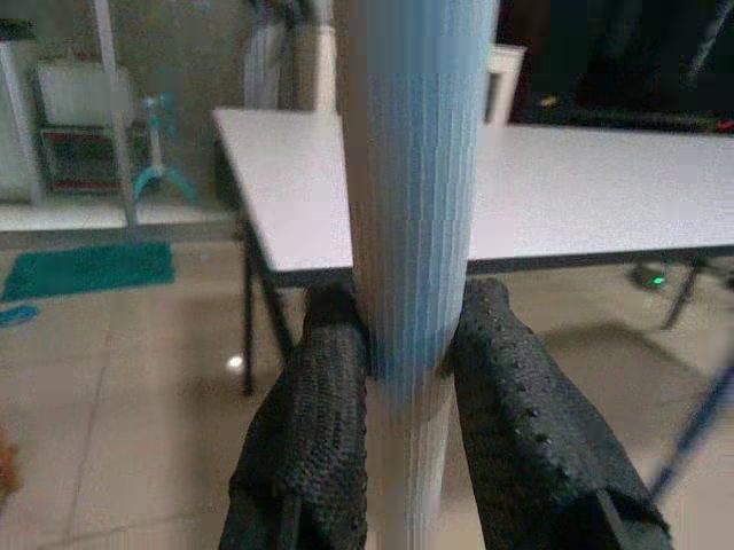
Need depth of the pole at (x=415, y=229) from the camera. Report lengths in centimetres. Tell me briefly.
That's 7.3 cm.
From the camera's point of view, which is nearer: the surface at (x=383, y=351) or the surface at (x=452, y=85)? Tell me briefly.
The surface at (x=452, y=85) is closest.
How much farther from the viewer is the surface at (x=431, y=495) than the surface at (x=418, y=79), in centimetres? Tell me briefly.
Looks like 5.7 cm.
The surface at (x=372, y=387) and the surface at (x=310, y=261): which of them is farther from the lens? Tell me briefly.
The surface at (x=310, y=261), by depth.
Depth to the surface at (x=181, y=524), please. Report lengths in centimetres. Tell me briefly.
Looks like 88.3 cm.
